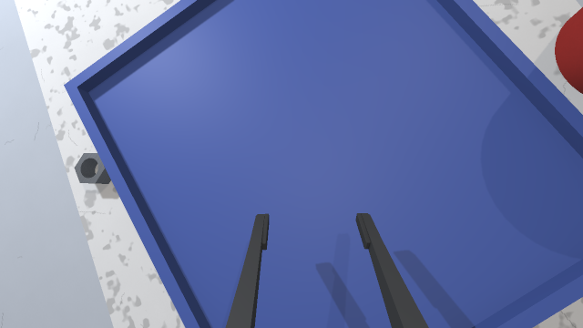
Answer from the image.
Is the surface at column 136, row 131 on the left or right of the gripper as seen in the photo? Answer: Left.
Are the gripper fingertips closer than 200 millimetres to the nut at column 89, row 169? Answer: Yes.
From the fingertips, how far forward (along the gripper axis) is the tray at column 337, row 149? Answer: About 39 millimetres.
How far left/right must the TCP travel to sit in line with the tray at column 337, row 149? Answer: 17 millimetres to the right.
